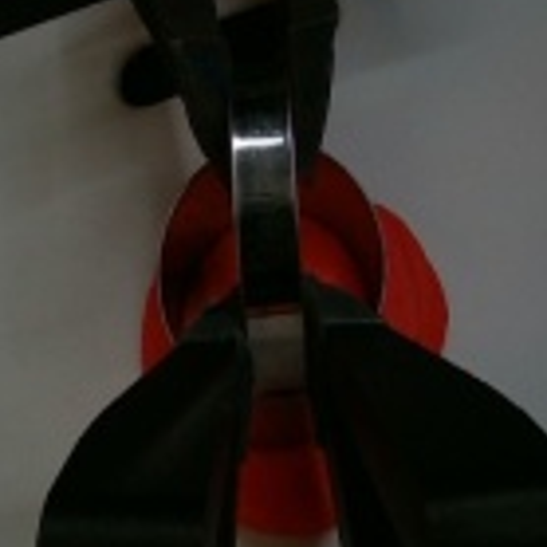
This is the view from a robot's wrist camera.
The camera sees the surface at [324, 509] at a depth of 168 mm.
The photo places the surface at [88, 53] at a depth of 235 mm.
Comparing the surface at [155, 155] with the surface at [521, 442], the object at greater depth is the surface at [155, 155].
The surface at [489, 17] has a depth from the camera of 223 mm.
